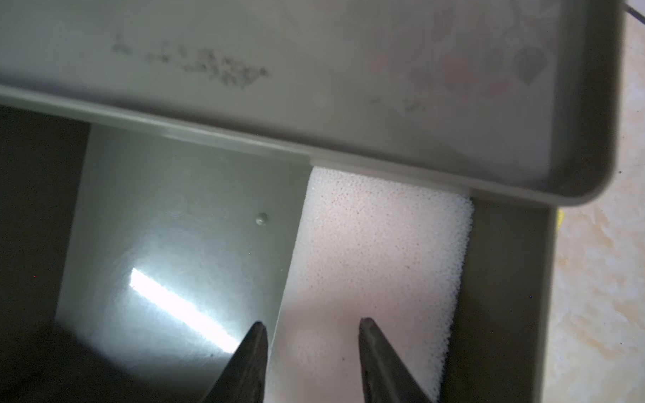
measured depth of the white sponge located at (376, 258): 4.6 inches
pixel (297, 95) or the pulled-out drawer located at (172, 228) in front: pixel (297, 95)
lens-to-pixel (62, 377) distance: 4.4 inches
lens-to-pixel (567, 359) distance: 11.5 inches
depth to pixel (421, 346): 4.7 inches
pixel (84, 378) distance to camera: 4.4 inches
pixel (365, 283) distance from lens: 4.6 inches
